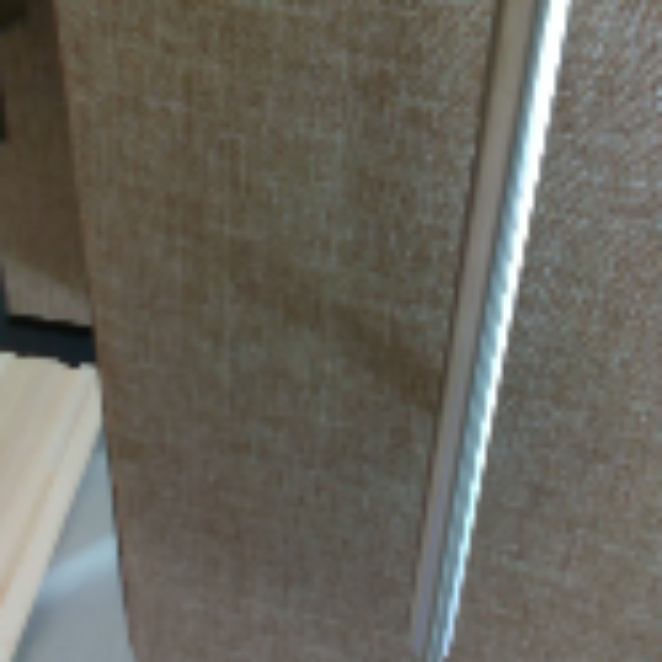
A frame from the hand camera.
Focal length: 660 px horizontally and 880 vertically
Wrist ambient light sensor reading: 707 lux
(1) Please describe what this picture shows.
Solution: The picture is a blurry close-up of brown surfaces with a woven texture, crossed by a shiny, slanted strip, with part of a pale, wood-like piece at the lower left.
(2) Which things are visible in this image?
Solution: Brown woven-textured surfaces, a shiny narrow strip, and a pale wood-like piece are visible.
(3) What's the range from the camera to the spot at column 408, row 589? Measure in metres. Digits only.
Solution: 0.215
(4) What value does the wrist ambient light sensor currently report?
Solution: The wrist ambient light sensor reports 707 lux.
(5) Let me check the distance from the spot at column 552, row 493 to the woven beige panel at column 280, row 344. Measure in metres. Digits only.
Solution: 0.082
(6) Under 0.1 m from the camera, the woven beige panel at column 280, row 344?
Solution: Nope.
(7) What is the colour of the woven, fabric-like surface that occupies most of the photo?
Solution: Greyish brown
